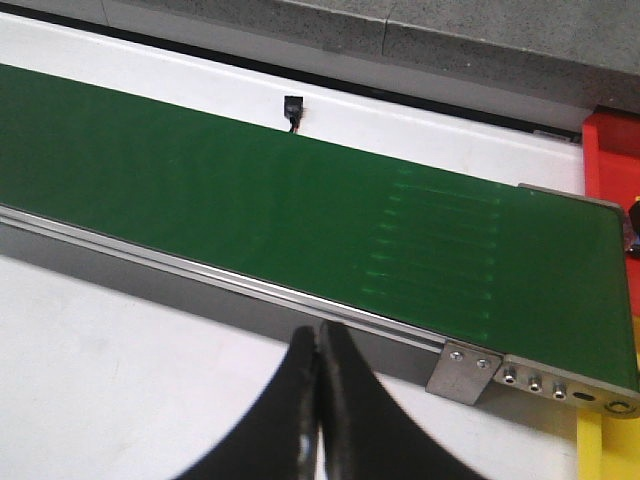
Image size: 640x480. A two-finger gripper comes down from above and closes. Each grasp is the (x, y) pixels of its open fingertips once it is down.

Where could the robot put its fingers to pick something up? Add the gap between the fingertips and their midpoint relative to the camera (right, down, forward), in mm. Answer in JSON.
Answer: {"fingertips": [[271, 116], [316, 112]], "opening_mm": 49, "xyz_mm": [-25, -125, 540]}

